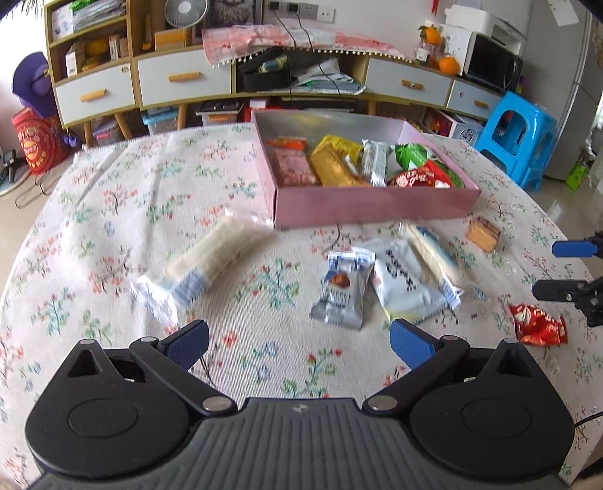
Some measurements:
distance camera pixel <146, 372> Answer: The camera sees pixel <146, 372> at a depth of 7.1 cm.
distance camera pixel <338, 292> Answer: The camera sees pixel <338, 292> at a depth of 20.0 cm.
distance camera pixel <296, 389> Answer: The camera sees pixel <296, 389> at a depth of 16.3 cm.
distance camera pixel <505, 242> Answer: The camera sees pixel <505, 242> at a depth of 28.8 cm.
